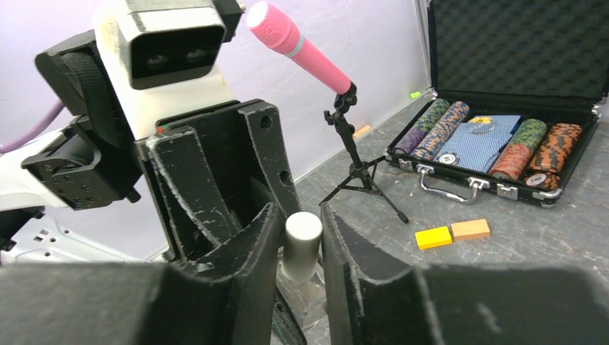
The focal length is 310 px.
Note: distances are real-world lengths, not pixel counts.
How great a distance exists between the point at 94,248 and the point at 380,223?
451mm

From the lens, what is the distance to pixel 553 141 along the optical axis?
0.490 metres

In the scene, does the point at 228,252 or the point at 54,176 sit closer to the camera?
the point at 228,252

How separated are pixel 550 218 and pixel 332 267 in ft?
1.628

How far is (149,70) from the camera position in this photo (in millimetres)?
139

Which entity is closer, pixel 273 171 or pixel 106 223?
pixel 273 171

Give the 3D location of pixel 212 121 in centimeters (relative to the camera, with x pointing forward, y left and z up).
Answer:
(16.2, 4.7, 2.7)

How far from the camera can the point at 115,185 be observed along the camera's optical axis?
248mm

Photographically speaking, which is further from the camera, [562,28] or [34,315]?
[562,28]

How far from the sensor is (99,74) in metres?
0.190

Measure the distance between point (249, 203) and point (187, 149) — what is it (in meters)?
0.061

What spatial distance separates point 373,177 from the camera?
2.061 ft

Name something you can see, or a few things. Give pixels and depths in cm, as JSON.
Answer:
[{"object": "small tripod", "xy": [352, 149], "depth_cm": 55.6}, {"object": "cap", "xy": [301, 241], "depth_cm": 12.4}]

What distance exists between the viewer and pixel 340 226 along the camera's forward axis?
109 millimetres

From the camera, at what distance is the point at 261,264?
3.34 inches

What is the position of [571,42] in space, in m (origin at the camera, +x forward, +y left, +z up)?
(0.494, -0.430, 0.211)

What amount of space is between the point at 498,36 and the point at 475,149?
211mm

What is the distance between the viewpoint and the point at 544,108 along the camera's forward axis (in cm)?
54.3
